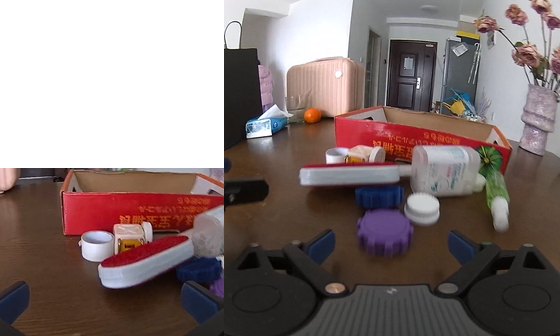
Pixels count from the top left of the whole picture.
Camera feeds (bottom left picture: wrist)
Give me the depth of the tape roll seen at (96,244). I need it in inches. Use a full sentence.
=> The depth of the tape roll seen at (96,244) is 11.6 inches.
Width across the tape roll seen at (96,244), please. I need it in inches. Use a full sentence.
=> In reality, the tape roll seen at (96,244) is 1.7 inches wide.
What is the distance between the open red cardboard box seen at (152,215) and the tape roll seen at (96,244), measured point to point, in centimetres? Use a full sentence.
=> The vector from the open red cardboard box seen at (152,215) to the tape roll seen at (96,244) has a length of 11.3 centimetres.
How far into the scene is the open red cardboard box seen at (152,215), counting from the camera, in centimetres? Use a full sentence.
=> Looking through the camera, the open red cardboard box seen at (152,215) is about 36.2 centimetres away.
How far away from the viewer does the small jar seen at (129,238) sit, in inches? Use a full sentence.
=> Relative to the camera, the small jar seen at (129,238) sits at a depth of 12.0 inches.
